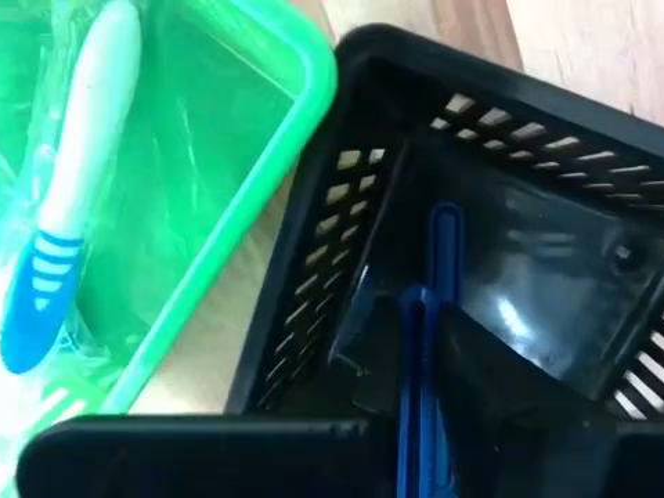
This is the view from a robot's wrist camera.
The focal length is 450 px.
Looking at this photo, is the point at [458, 450] or the wrapped toothbrush at [61, 208] farther from where the picture was taken? Return JSON.
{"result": "wrapped toothbrush at [61, 208]"}
Say the depth of the point at [68, 352]. [m] Return JSON.
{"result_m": 0.16}
Find the distance between the wrapped toothbrush at [61, 208] and the basket at [552, 154]. [m] Return JSON.
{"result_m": 0.13}
How much farther than the point at [589, 411] is the point at [436, 306] from the camera in m? Return JSON.
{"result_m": 0.05}
camera distance: the basket at [552, 154] less than the point at [638, 347]? Return JSON.
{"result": true}
